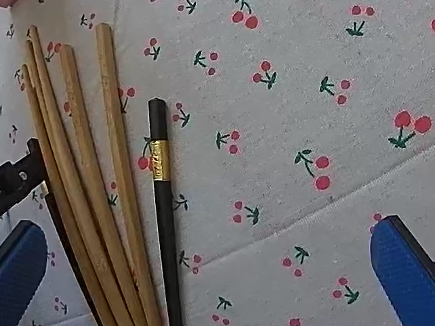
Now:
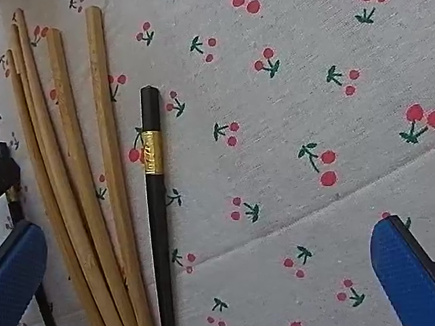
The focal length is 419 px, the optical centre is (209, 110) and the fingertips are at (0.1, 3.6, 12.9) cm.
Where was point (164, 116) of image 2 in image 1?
[171, 126]
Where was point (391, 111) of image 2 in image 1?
[381, 119]
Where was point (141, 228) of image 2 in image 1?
[150, 232]
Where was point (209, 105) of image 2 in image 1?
[211, 115]
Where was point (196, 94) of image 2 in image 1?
[199, 105]
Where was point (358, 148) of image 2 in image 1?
[351, 153]
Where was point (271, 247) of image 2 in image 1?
[272, 248]
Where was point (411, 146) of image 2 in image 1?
[400, 151]
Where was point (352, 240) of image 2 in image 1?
[351, 241]
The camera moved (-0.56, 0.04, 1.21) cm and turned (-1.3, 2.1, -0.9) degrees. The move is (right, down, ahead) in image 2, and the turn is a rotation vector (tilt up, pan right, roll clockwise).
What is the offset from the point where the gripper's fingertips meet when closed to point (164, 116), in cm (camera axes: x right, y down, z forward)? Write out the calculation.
Same point in image 1: (171, 126)
Lens distortion: small
Corrected for the turn = (171, 126) rotated by (1.3, -2.1, 0.9) degrees = (155, 116)
Shift in x = 155 - 164 = -9 px, too small to triangulate
Estimated depth ≈ 19.3 cm
Right of the camera = (x - centre x) * depth / focal length = (164 - 209) * 19.3 / 419 = -2.1 cm
Down from the camera = (y - centre y) * depth / focal length = (116 - 110) * 19.3 / 419 = 0.3 cm
Offset = (right, down, depth) - fingertips = (-2.1, 0.3, 19.3) - (0.1, 3.6, 12.9) = (-2.2, -3.3, 6.4) cm
If I closed now, would that point be between the fingertips? no
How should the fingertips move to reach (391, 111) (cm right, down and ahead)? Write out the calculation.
Same point in image 1: (381, 119)
Lens distortion: large, but it has little effect on this depth
Corrected for the turn = (381, 119) rotated by (1.3, -2.1, 0.9) degrees = (363, 112)
Shift in x = 363 - 391 = -28 px
Pixels from centre = 363 - 209 = 154 px
Depth = (focal length * move right - pixels from centre * move ahead) / shift = (419 * (-0.56) - 154 * 1.21) / (-28) = (-234.64 - 186.34) / (-28) = -420.98 / (-28) = 15.0 cm
Right of the camera ≈ 7.0 cm
Down from the camera ≈ 0.0 cm
Offset = (right, down, depth) - fingertips = (7.0, 0.0, 15.0) - (0.1, 3.6, 12.9) = (6.9, -3.6, 2.1) cm
If I closed now, would that point be between the fingertips? no
